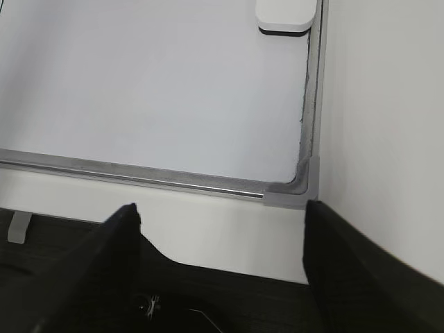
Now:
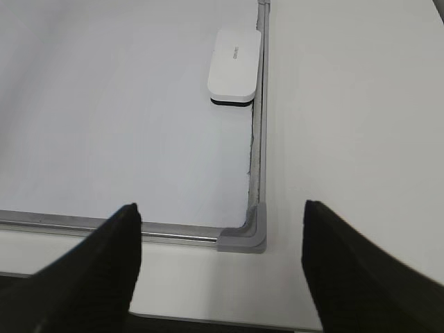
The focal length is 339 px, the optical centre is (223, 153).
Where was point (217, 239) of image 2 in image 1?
[263, 195]
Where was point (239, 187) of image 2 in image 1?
[289, 137]
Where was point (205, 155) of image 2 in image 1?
[251, 97]
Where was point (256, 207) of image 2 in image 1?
[308, 160]
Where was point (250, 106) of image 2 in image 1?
[305, 36]
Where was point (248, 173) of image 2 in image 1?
[301, 120]
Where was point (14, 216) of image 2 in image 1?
[56, 161]
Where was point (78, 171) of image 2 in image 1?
[116, 114]
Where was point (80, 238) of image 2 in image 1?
[123, 186]
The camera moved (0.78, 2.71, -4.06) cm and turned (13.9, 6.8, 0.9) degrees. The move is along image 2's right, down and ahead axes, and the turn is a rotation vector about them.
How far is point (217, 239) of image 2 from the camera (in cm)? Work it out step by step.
In image 1: (263, 195)
Lens distortion: small
With the camera's turn undone = (263, 195) rotated by (-13.9, -6.8, -0.9) degrees = (225, 282)
Parallax in y = 282 − 239 = 43 px
Pixels from centre = 282 − 153 = 129 px
Depth = (focal length × move down − pixels from centre × move ahead) / parallax = (339 × 2.71 − 129 × (-4.06)) / 43 = (918.69 − (-523.74)) / 43 = 1442.43 / 43 = 33.5 cm
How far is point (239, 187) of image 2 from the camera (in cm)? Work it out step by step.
In image 1: (289, 137)
Lens distortion: small
With the camera's turn undone = (289, 137) rotated by (-13.9, -6.8, -0.9) degrees = (249, 219)
Parallax in y = 219 − 187 = 32 px
Pixels from centre = 219 − 153 = 66 px
Depth = (focal length × move down − pixels from centre × move ahead) / parallax = (339 × 2.71 − 66 × (-4.06)) / 32 = (918.69 − (-267.96)) / 32 = 1186.65 / 32 = 37.1 cm
